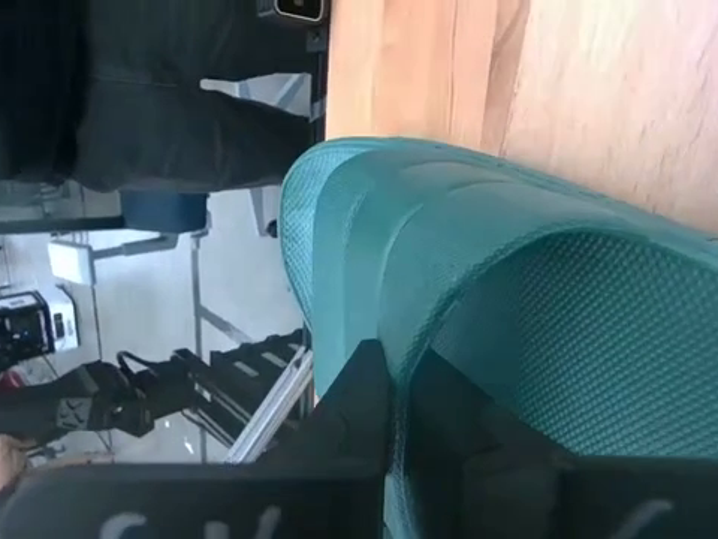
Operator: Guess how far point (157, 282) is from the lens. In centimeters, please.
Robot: Its depth is about 286.1 centimeters.
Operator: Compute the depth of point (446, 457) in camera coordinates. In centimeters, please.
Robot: Looks like 6.9 centimeters.
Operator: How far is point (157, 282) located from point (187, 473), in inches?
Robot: That's roughly 120.8 inches.
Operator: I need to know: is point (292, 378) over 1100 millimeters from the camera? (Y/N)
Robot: N.
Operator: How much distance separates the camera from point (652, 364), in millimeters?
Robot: 128 millimeters or so.
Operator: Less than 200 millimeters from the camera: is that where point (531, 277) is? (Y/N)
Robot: Y.
